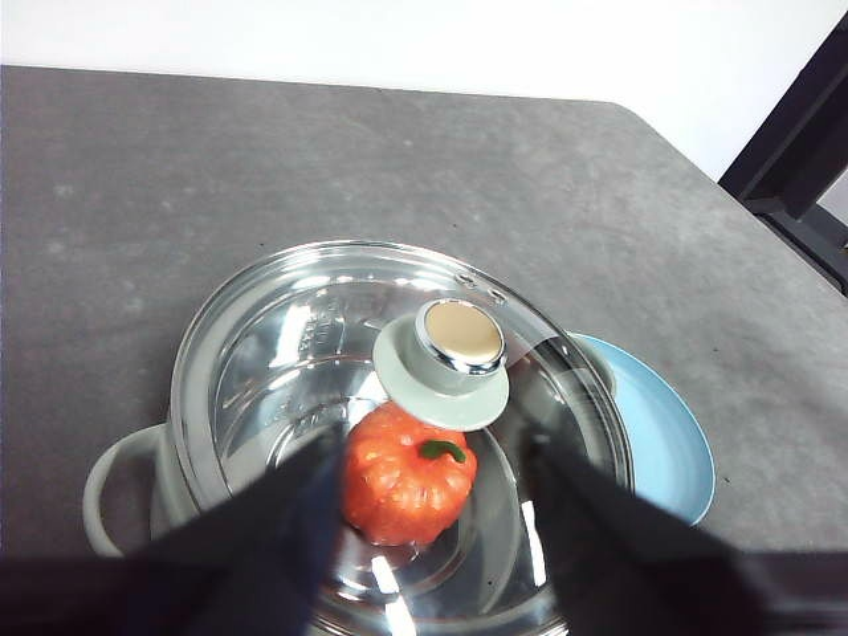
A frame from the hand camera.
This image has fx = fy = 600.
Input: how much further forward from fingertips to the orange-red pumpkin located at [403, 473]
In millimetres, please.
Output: 155 mm
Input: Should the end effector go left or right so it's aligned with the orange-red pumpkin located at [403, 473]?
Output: left
